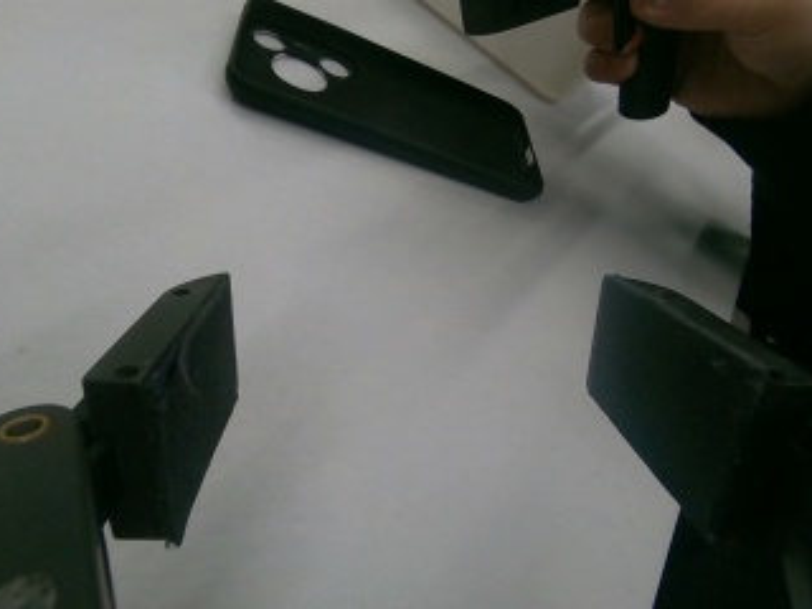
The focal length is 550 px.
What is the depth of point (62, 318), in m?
0.159
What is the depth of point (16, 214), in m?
0.171
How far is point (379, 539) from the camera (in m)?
0.158
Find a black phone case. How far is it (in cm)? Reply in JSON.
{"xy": [392, 107], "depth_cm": 28.5}
